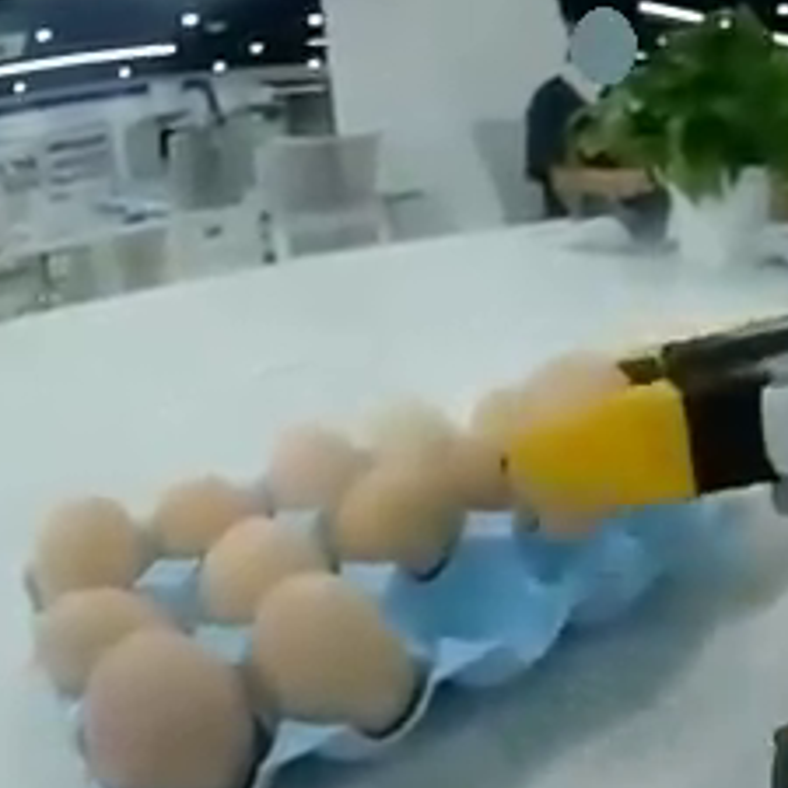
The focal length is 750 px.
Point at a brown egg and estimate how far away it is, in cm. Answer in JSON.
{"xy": [327, 663], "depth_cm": 17.0}
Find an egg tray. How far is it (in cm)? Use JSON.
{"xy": [492, 614], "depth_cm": 21.9}
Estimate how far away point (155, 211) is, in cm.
331.3
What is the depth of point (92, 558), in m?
0.232
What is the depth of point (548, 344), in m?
0.588
